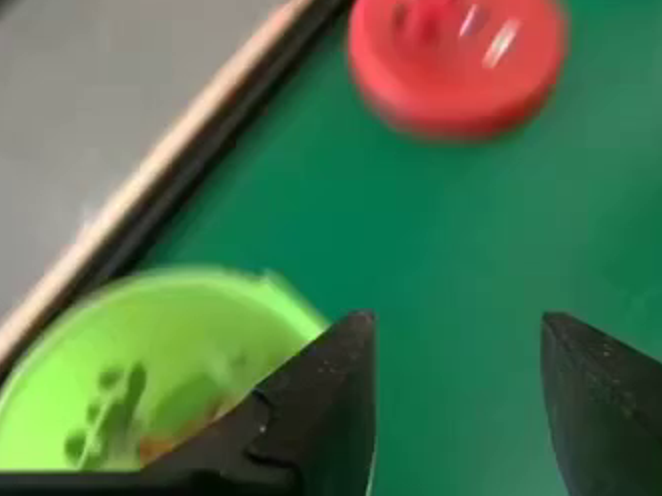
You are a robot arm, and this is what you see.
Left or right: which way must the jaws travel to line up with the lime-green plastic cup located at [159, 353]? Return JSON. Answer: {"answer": "left"}
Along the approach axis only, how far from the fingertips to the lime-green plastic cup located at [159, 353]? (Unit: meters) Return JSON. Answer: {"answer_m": 0.189}
